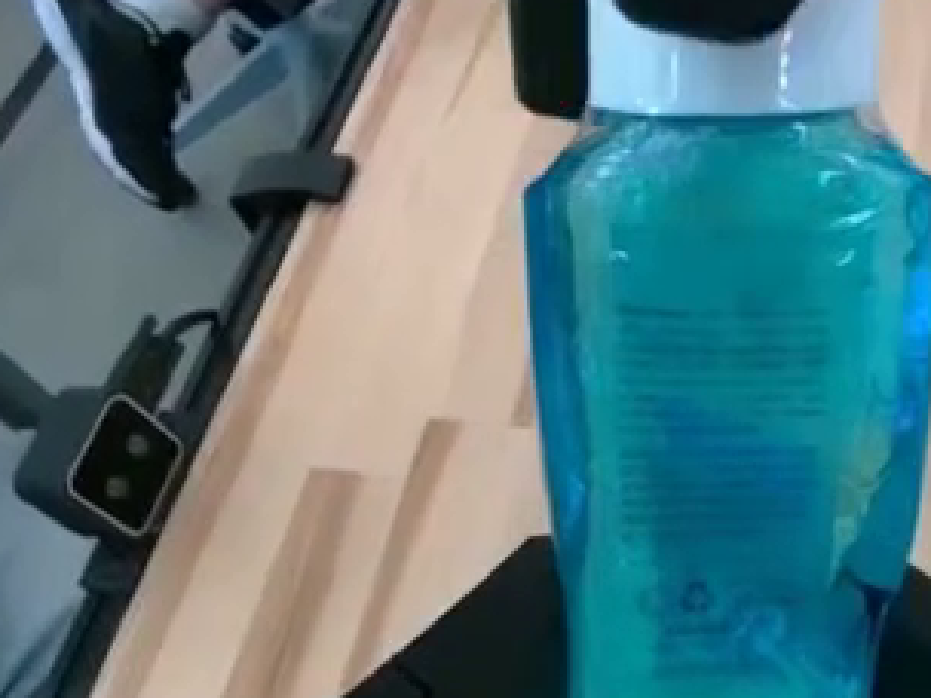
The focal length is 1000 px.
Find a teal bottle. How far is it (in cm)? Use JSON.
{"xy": [736, 225], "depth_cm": 7.5}
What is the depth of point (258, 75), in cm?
159.0
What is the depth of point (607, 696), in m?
0.092
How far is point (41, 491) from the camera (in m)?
0.349
